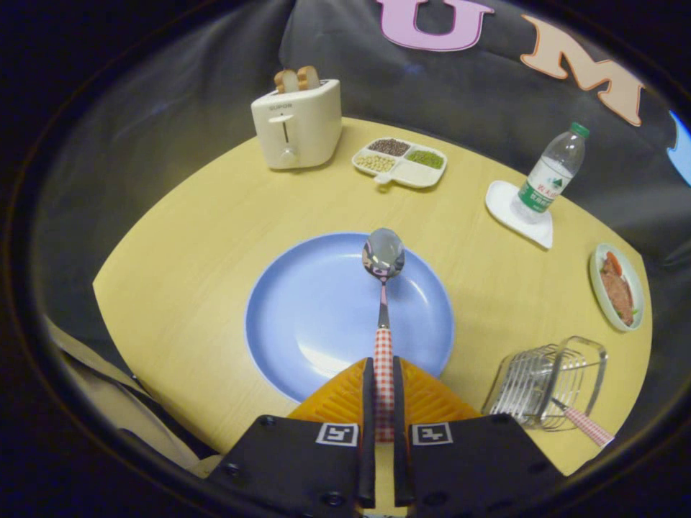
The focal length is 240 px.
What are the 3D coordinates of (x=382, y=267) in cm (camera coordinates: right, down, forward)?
(3.1, 0.8, 19.4)

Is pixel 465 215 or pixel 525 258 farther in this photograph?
pixel 465 215

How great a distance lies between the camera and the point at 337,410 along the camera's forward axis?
0.265 feet

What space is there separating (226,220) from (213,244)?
5.4 centimetres

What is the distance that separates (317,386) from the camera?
193 mm

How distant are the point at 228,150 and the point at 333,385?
94.1 centimetres

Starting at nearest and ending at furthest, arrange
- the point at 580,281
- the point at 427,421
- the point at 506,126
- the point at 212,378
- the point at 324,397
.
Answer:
1. the point at 427,421
2. the point at 324,397
3. the point at 212,378
4. the point at 580,281
5. the point at 506,126

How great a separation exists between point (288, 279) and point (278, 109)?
0.299 metres

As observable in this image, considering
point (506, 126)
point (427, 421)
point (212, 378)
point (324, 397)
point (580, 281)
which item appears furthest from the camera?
point (506, 126)

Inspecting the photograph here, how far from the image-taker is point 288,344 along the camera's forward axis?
224 millimetres

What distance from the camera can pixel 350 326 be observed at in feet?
0.767

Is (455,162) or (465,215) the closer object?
(465,215)

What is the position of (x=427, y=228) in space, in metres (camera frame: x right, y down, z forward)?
(0.114, -0.051, 0.315)

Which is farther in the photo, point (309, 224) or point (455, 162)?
point (455, 162)

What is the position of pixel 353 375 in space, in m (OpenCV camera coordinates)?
(0.002, 0.074, 0.116)

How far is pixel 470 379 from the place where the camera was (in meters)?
0.194

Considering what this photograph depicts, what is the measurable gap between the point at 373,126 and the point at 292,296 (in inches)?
20.91

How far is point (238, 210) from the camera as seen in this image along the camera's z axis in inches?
14.01

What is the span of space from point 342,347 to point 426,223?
0.223 metres

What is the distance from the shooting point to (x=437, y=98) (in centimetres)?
43.6

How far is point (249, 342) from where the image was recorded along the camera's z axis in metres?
0.206

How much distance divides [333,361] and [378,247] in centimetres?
13.5

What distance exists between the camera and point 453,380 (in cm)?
19.6
